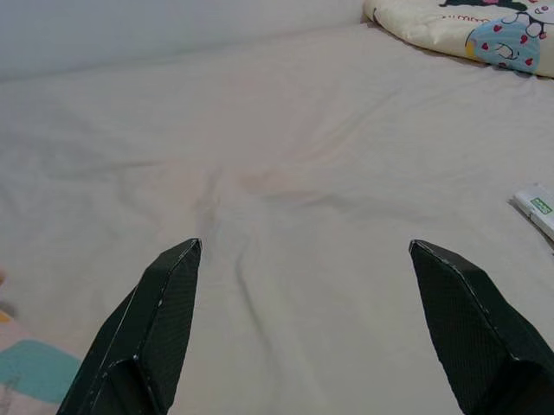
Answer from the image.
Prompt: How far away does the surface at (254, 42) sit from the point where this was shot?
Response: 35.6 inches

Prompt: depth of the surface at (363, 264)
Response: 14.0 inches

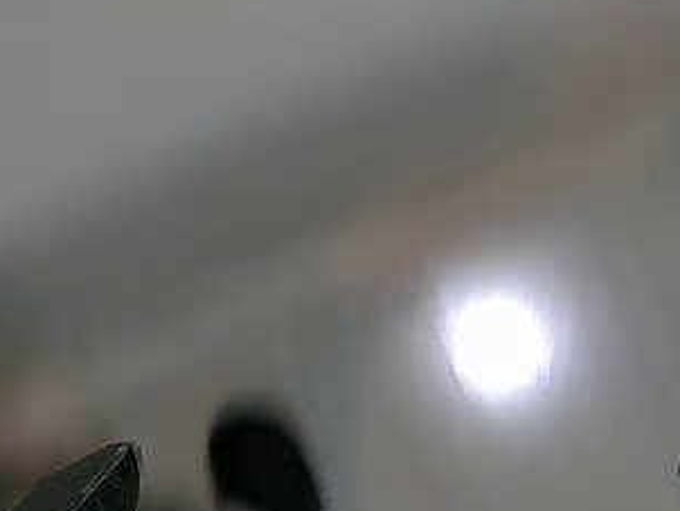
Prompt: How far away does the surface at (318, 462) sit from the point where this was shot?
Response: 24.9 inches

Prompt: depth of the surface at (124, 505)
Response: 4.2 inches

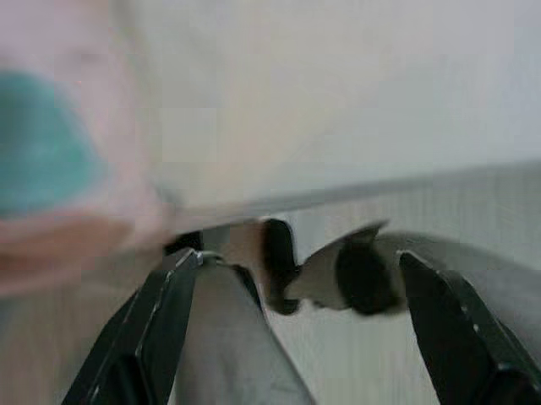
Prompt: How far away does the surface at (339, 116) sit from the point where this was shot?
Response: 11.2 inches

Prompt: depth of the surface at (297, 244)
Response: 28.5 inches

